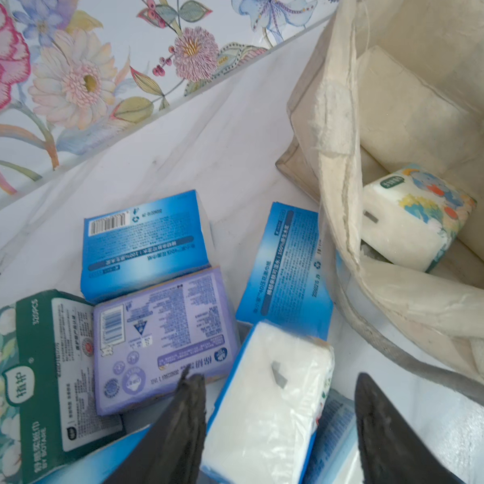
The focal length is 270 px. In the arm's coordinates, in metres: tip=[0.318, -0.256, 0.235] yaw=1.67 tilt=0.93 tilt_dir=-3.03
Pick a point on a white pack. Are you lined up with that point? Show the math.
White pack: pixel (270, 410)
Where the gripper would land if lowered vertically: (283, 385)
Error right in the picture ~ -0.008 m
Error up in the picture ~ -0.013 m
Picture right, in the arm's axes = (cos(yaw), sin(yaw)) = (cos(1.67), sin(1.67)) = (-0.099, 0.995)
Picture up, in the arm's axes = (-sin(yaw), cos(yaw)) = (-0.995, -0.099)
Move = error right * picture right + error up * picture up = -0.008 * (-0.099, 0.995) + (-0.013) * (-0.995, -0.099) = (0.014, -0.007) m
Goal = tip + move = (0.318, -0.256) + (0.014, -0.007) = (0.332, -0.263) m
Length of the move = sqrt(0.014**2 + (-0.007)**2) = 0.016 m
Lined up (within 0.02 m)? 0.016 < 0.02, so yes
